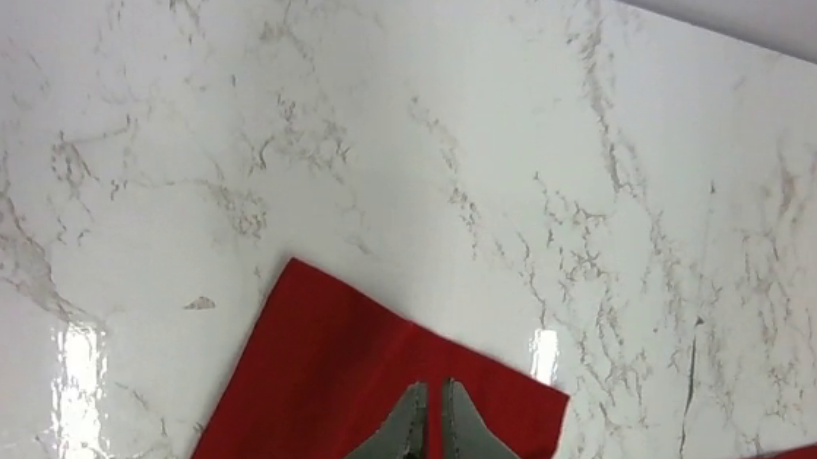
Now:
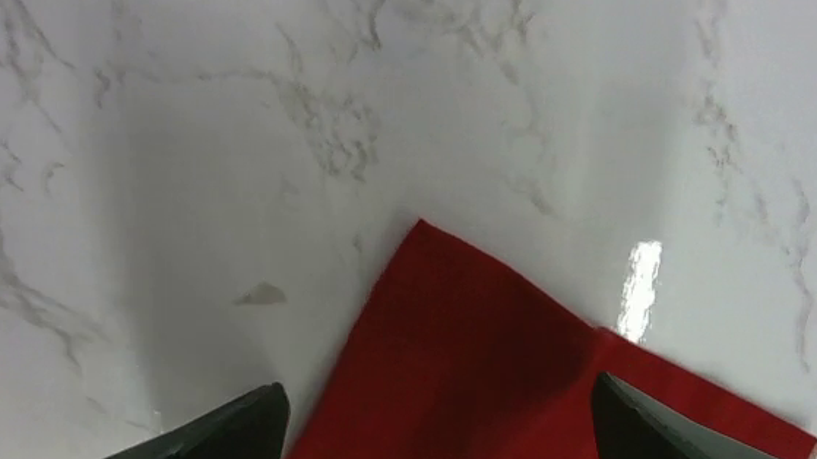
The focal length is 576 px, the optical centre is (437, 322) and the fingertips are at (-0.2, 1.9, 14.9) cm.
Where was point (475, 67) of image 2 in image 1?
[319, 176]
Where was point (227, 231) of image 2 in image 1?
[180, 266]
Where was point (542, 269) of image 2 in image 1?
[369, 286]
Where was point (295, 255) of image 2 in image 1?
[221, 279]
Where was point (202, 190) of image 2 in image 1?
[167, 244]
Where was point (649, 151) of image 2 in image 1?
[425, 218]
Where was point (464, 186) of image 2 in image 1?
[317, 239]
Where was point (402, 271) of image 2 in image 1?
[284, 287]
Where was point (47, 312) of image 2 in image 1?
[73, 314]
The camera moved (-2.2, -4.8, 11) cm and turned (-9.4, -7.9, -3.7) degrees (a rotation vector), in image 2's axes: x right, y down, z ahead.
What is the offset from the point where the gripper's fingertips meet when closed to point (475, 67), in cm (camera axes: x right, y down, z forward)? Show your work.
Same point in image 1: (319, 176)
Lens distortion: small
Without the rotation = (319, 176) rotated by (9.4, 7.9, 3.7) degrees = (409, 69)
Shift in x = 409 - 475 = -66 px
Pixels from centre = 409 - 437 = -28 px
Depth = (focal length * move right - pixels from centre * move ahead) / shift = (576 * (-2.2) - (-28) * 11) / (-66) = (-1267.2 - (-308)) / (-66) = -959.2 / (-66) = 14.5 cm
Right of the camera = (x - centre x) * depth / focal length = (475 - 437) * 14.5 / 576 = 1.0 cm
Down from the camera = (y - centre y) * depth / focal length = (67 - 322) * 14.5 / 576 = -6.4 cm
Offset = (right, down, depth) - fingertips = (1.0, -6.4, 14.5) - (-0.2, 1.9, 14.9) = (1.2, -8.3, -0.4) cm
Between the fingers? no
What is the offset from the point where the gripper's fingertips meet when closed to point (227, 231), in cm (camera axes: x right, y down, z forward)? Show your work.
Same point in image 1: (180, 266)
Lens distortion: small
Without the rotation = (180, 266) rotated by (9.4, 7.9, 3.7) degrees = (271, 160)
Shift in y = 160 - 231 = -71 px
Pixels from centre = 160 - 322 = -162 px
Depth = (focal length * move down - pixels from centre * move ahead) / shift = (576 * (-4.8) - (-162) * 11) / (-71) = (-2764.8 - (-1782)) / (-71) = -982.8 / (-71) = 13.8 cm
Right of the camera = (x - centre x) * depth / focal length = (227 - 437) * 13.8 / 576 = -5.0 cm
Down from the camera = (y - centre y) * depth / focal length = (231 - 322) * 13.8 / 576 = -2.2 cm
Offset = (right, down, depth) - fingertips = (-5.0, -2.2, 13.8) - (-0.2, 1.9, 14.9) = (-4.8, -4.1, -1.1) cm
Between the fingers? no
